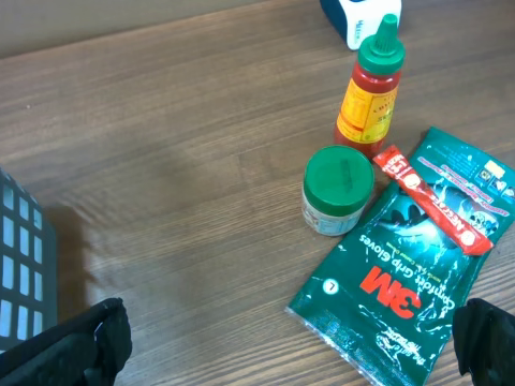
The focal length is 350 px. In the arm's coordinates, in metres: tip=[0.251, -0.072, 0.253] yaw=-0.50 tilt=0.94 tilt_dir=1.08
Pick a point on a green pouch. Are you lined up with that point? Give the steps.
Green pouch: pixel (378, 299)
Where the gripper would land if lowered straight down: (297, 358)
Error right in the image ≈ 0.079 m
Error up in the image ≈ 0.052 m
Image right, in the arm's axes = (cos(yaw), sin(yaw)) = (cos(-0.50), sin(-0.50)) = (0.878, -0.479)
Image up, in the arm's axes = (-sin(yaw), cos(yaw)) = (0.479, 0.878)
Move = error right × image right + error up × image up = 0.079 × (0.878, -0.479) + 0.052 × (0.479, 0.878) = (0.094, 0.008) m
Goal = tip + move = (0.251, -0.072) + (0.094, 0.008) = (0.345, -0.064) m
Length of the move = √(0.094² + 0.008²) = 0.094 m
Lined up (within 0.02 m)? 0.094 ≥ 0.02, so no
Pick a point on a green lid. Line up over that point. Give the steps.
Green lid: pixel (340, 176)
Where the gripper would land if lowered straight down: (297, 358)
Error right in the image ≈ 0.038 m
Error up in the image ≈ 0.152 m
Image right, in the arm's axes = (cos(yaw), sin(yaw)) = (cos(-0.50), sin(-0.50)) = (0.878, -0.479)
Image up, in the arm's axes = (-sin(yaw), cos(yaw)) = (0.479, 0.878)
Move = error right × image right + error up × image up = 0.038 × (0.878, -0.479) + 0.152 × (0.479, 0.878) = (0.106, 0.115) m
Goal = tip + move = (0.251, -0.072) + (0.106, 0.115) = (0.357, 0.043) m
Length of the move = √(0.106² + 0.115²) = 0.156 m
Lined up to begin with (within 0.02 m)? 0.156 ≥ 0.02, so no
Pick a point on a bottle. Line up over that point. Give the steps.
Bottle: pixel (364, 119)
Where the gripper would land if lowered straight down: (297, 358)
Error right in the image ≈ 0.066 m
Error up in the image ≈ 0.219 m
Image right, in the arm's axes = (cos(yaw), sin(yaw)) = (cos(-0.50), sin(-0.50)) = (0.878, -0.479)
Image up, in the arm's axes = (-sin(yaw), cos(yaw)) = (0.479, 0.878)
Move = error right × image right + error up × image up = 0.066 × (0.878, -0.479) + 0.219 × (0.479, 0.878) = (0.163, 0.161) m
Goal = tip + move = (0.251, -0.072) + (0.163, 0.161) = (0.414, 0.089) m
Length of the move = √(0.163² + 0.161²) = 0.229 m
Lined up to begin with (within 0.02 m)? 0.229 ≥ 0.02, so no
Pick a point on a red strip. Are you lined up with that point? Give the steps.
Red strip: pixel (390, 160)
Where the gripper would land if lowered straight down: (297, 358)
Error right in the image ≈ 0.105 m
Error up in the image ≈ 0.209 m
Image right, in the arm's axes = (cos(yaw), sin(yaw)) = (cos(-0.50), sin(-0.50)) = (0.878, -0.479)
Image up, in the arm's axes = (-sin(yaw), cos(yaw)) = (0.479, 0.878)
Move = error right × image right + error up × image up = 0.105 × (0.878, -0.479) + 0.209 × (0.479, 0.878) = (0.192, 0.133) m
Goal = tip + move = (0.251, -0.072) + (0.192, 0.133) = (0.443, 0.061) m
Length of the move = √(0.192² + 0.133²) = 0.234 m
Lined up (within 0.02 m)? 0.234 ≥ 0.02, so no
